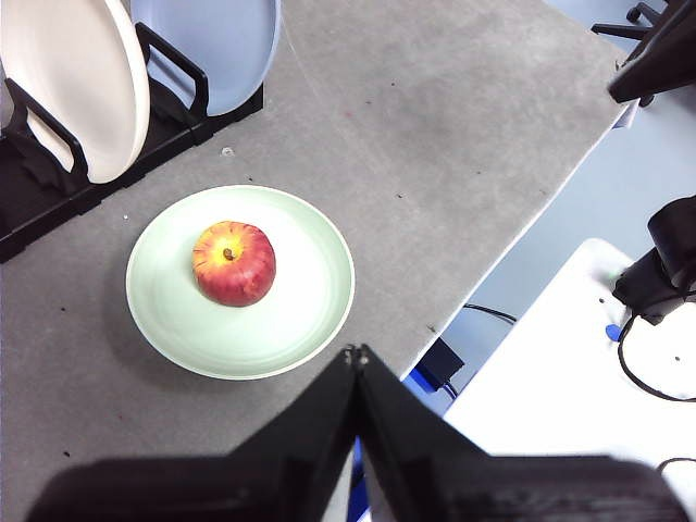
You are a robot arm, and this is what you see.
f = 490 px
Operator: depth check: the surface at <193, 363> vs the surface at <433, 224>, which is farther
Reply in plain English.
Robot: The surface at <433, 224> is the more distant one.
Operator: Which is the more faraway one, the surface at <508, 276> or the surface at <482, 189>? Reply in plain English.
Robot: The surface at <508, 276> sits farther back.
Operator: Any idea how far the surface at <464, 426> is from the surface at <499, 296>? Reply in plain English.
Robot: Around 1.111 metres.
Operator: Estimate the distance from the camera to the surface at <499, 296>. Reply in plain English.
Robot: Close to 1.492 metres.
Operator: what depth is the surface at <464, 426> at
Reply in plain English.
Robot: Looks like 0.435 metres.
Operator: In this picture, how far from the camera is the surface at <266, 228>? Reply in plain English.
Robot: Its depth is about 0.493 metres.
Operator: Estimate, in the real 3D scene, the distance from the surface at <266, 228> to the surface at <482, 189>. Reply in plain English.
Robot: Estimated: 0.260 metres.
